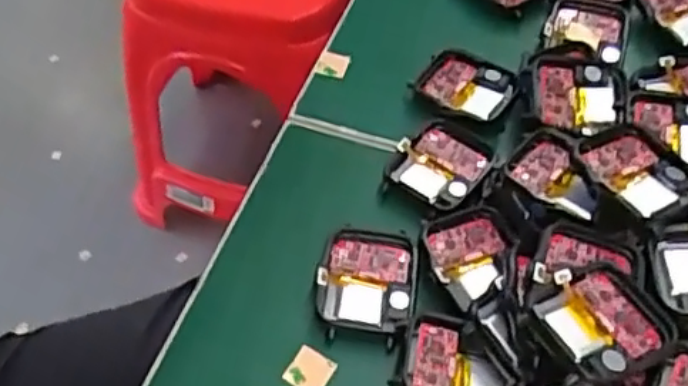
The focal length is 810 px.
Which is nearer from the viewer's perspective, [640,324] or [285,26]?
[640,324]

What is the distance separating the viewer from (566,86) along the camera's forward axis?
1.171ft

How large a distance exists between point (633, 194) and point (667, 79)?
98 mm

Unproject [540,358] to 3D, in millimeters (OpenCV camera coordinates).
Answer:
(66, 55, 278)

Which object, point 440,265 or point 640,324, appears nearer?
point 640,324

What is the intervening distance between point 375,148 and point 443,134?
0.031 m

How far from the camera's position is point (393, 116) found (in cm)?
36.8

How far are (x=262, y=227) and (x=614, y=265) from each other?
153 millimetres

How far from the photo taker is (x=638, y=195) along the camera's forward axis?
1.009ft

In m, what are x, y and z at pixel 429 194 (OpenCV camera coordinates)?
(0.036, 0.000, 0.342)

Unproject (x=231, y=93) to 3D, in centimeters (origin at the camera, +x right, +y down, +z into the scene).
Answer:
(-18.6, -16.4, 131.4)

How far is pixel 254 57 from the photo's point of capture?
874mm

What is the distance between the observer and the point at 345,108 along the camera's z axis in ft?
1.232

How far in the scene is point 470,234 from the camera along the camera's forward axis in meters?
0.326

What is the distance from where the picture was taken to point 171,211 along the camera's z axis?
114.7 cm

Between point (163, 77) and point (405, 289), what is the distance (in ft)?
2.358

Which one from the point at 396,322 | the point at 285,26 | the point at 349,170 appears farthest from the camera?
the point at 285,26

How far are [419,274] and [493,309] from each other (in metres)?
0.035

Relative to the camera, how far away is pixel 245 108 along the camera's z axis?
131.9 cm

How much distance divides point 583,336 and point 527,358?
23 mm

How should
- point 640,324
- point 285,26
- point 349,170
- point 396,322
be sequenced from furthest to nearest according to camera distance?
point 285,26 → point 349,170 → point 396,322 → point 640,324

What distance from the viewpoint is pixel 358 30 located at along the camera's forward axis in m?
0.517
